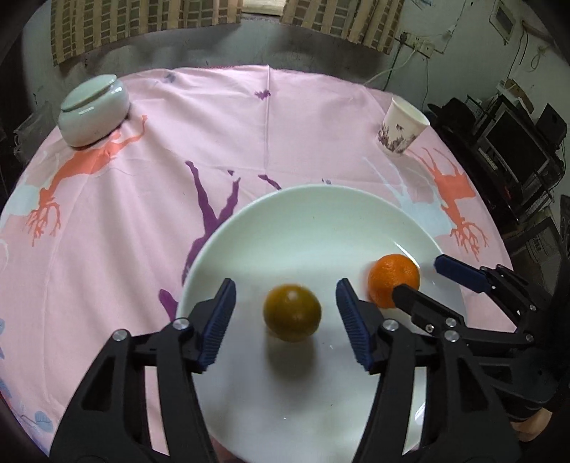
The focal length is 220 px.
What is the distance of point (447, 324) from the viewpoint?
0.08 metres

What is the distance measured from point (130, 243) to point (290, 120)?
0.893 ft

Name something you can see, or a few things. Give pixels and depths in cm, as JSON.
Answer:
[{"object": "white plate", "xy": [320, 213], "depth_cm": 19.8}]

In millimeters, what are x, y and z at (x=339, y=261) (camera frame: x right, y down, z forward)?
(49, 32, 192)

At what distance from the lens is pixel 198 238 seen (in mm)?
184

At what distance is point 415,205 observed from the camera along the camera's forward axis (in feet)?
0.85

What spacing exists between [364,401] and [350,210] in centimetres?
17.7

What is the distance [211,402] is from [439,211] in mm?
341

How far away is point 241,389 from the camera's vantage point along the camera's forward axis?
0.393ft

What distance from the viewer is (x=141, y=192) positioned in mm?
198

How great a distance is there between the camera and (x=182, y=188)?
207 mm

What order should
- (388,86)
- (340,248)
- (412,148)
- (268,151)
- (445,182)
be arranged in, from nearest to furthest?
1. (340,248)
2. (268,151)
3. (445,182)
4. (412,148)
5. (388,86)

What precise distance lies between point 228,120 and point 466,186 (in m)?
0.43

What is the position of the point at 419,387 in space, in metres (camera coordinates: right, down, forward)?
(0.125, 0.150, 0.132)

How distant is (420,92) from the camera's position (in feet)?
2.80

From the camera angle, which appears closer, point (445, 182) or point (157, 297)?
point (157, 297)

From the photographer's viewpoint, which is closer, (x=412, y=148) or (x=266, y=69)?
(x=412, y=148)

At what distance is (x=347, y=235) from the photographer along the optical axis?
202mm
